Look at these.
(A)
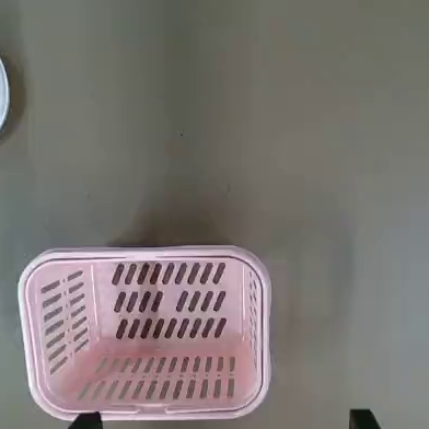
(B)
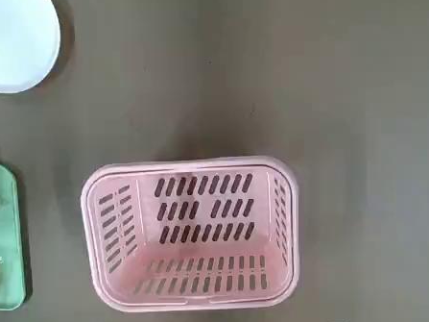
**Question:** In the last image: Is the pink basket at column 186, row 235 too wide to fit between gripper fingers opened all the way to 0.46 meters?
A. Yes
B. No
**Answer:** B

